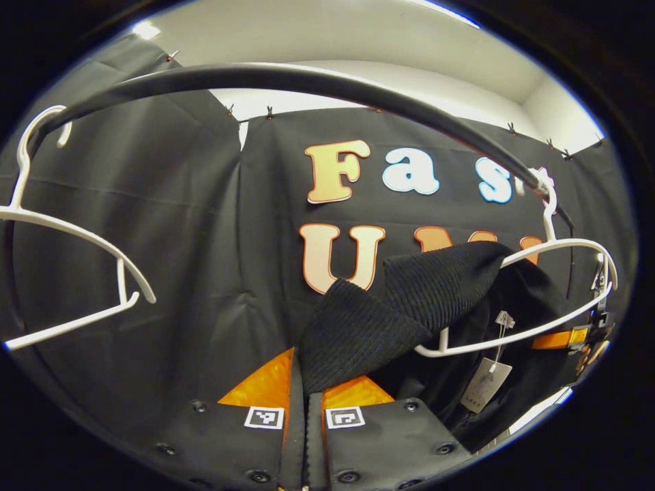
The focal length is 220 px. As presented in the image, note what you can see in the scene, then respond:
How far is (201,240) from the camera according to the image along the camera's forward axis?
676mm

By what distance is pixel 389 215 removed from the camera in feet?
2.52

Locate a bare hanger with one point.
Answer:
(76,226)

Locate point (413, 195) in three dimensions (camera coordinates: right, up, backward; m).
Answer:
(0.328, 0.212, -0.759)

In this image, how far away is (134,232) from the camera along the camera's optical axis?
40.9 cm

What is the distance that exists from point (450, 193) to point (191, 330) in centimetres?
110.4

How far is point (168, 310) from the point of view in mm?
503

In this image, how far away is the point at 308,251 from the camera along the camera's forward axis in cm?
83.0

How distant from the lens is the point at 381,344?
0.365 ft

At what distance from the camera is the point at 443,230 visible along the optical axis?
2.305 feet

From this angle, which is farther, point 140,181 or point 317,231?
point 317,231

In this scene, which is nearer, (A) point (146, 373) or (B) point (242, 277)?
(A) point (146, 373)

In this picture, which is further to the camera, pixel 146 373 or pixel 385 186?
pixel 385 186

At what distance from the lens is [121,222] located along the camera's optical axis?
366 millimetres

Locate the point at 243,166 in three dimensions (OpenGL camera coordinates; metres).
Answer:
(-0.381, 0.421, -0.904)

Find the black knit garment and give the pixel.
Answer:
[389, 307]

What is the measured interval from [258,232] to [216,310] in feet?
1.33

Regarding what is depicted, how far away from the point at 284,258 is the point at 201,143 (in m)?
0.64

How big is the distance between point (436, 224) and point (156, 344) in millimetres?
1030
